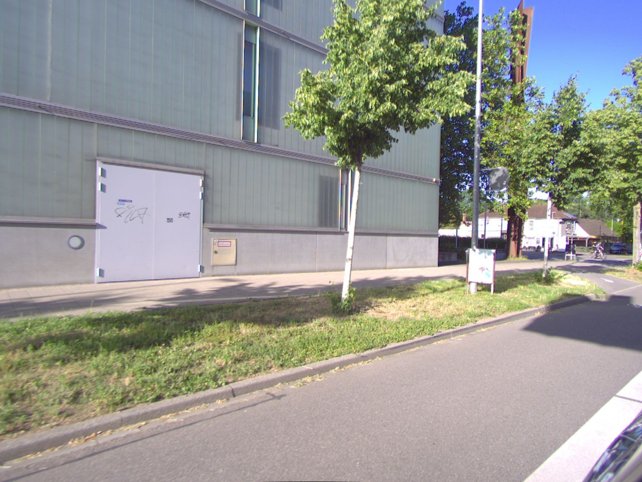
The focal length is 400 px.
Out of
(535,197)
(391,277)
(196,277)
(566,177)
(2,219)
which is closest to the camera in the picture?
(2,219)

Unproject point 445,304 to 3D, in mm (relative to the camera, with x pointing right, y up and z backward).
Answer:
(2661, -1296, -8567)

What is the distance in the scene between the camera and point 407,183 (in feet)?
55.6

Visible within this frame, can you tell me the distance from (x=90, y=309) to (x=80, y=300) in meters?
0.98

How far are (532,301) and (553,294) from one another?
1.44 metres

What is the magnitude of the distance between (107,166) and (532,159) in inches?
515

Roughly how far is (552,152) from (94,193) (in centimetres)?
1390

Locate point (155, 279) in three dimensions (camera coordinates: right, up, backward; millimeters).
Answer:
(-4047, -909, -9619)

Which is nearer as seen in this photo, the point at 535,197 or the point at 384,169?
the point at 384,169

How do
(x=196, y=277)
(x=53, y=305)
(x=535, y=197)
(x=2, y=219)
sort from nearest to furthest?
1. (x=53, y=305)
2. (x=2, y=219)
3. (x=196, y=277)
4. (x=535, y=197)

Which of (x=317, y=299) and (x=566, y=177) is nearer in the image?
(x=317, y=299)

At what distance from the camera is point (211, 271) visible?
10946 mm

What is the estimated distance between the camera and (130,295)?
24.9 feet

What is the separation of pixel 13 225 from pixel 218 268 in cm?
474

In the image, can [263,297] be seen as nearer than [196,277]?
Yes

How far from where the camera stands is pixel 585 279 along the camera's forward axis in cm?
1538

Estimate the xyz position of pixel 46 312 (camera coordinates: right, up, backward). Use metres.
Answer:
(-4.22, -1.05, -6.03)

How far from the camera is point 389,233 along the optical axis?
16.1m

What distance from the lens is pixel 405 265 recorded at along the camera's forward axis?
1676cm

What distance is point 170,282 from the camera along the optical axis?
9.31 m

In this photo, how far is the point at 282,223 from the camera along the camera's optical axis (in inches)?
494

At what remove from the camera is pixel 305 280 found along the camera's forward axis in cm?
1082

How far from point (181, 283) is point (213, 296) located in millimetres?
1620
